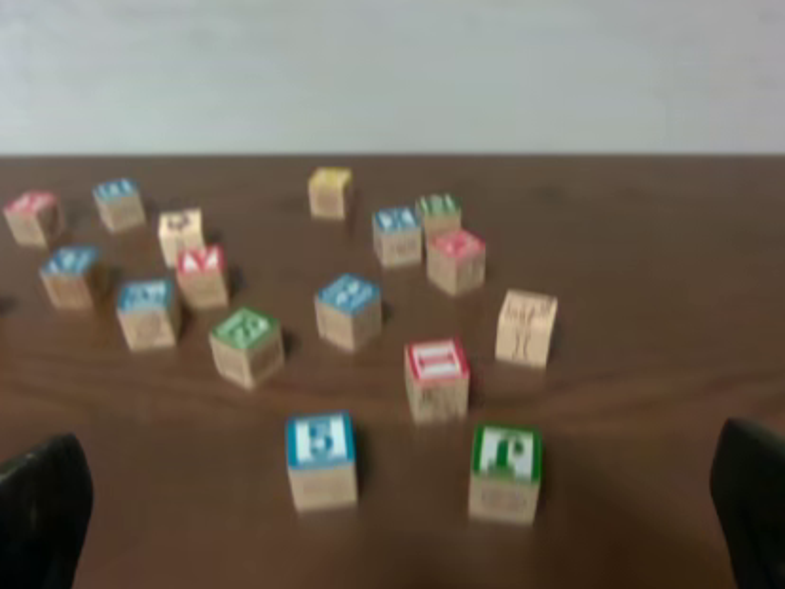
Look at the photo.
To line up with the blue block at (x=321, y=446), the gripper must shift left.
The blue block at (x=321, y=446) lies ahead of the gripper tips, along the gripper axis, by 15 centimetres.
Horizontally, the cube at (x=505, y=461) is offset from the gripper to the right.
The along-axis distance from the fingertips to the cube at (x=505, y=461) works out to 14 centimetres.
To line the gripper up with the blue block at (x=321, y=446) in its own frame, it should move 3 centimetres to the left and 12 centimetres down.
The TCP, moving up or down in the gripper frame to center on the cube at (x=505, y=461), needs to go 12 centimetres down.
